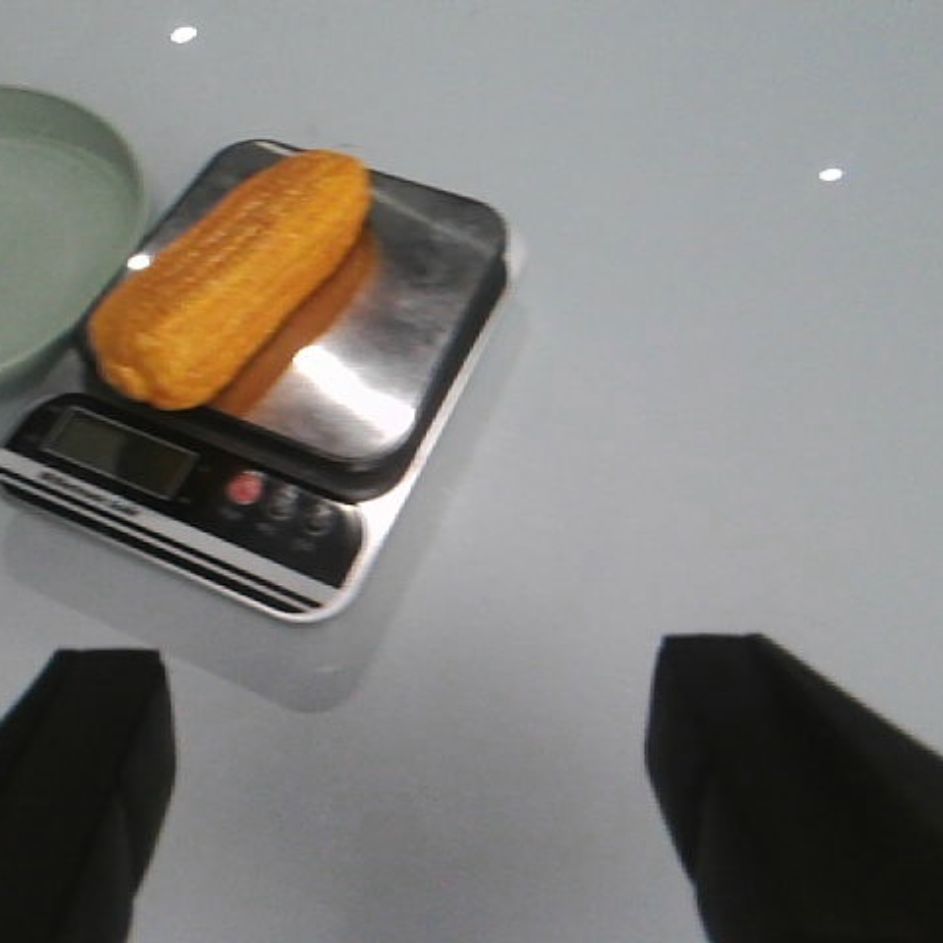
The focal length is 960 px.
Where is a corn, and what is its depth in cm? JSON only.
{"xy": [173, 332], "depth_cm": 31.8}
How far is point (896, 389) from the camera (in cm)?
39.0
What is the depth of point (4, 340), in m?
0.41
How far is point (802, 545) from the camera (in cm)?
35.3
